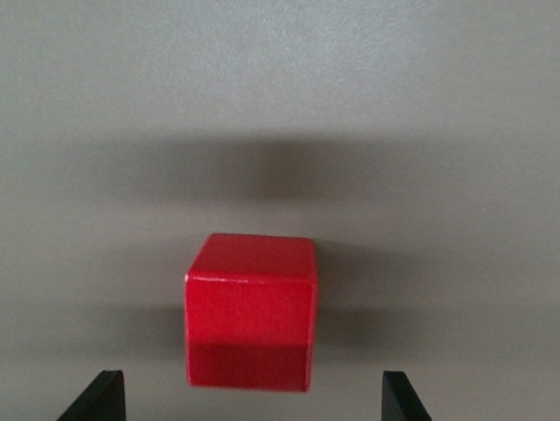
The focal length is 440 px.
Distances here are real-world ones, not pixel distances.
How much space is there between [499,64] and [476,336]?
12.9 cm

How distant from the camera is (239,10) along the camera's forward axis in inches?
7.09

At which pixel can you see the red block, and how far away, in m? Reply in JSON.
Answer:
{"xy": [250, 309], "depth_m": 0.166}

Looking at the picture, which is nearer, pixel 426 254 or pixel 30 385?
pixel 426 254

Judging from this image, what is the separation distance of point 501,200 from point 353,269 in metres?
0.07

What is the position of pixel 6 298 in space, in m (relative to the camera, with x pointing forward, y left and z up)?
(0.217, 0.137, -0.044)

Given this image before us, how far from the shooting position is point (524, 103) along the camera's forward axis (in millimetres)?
187

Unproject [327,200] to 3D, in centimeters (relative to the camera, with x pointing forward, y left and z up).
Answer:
(20.1, -2.2, 0.5)

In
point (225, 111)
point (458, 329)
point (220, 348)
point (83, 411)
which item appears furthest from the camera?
point (458, 329)

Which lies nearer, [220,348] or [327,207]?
[220,348]

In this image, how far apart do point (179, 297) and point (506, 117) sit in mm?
172

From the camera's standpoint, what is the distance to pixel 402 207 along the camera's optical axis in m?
0.20

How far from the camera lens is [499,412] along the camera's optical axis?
228 mm

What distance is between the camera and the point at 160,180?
7.85 inches

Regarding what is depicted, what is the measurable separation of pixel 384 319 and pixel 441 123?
3.84 inches

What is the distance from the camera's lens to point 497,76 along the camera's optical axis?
0.18 m

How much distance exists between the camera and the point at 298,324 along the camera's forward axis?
16.7cm

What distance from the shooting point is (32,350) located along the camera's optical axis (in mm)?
224
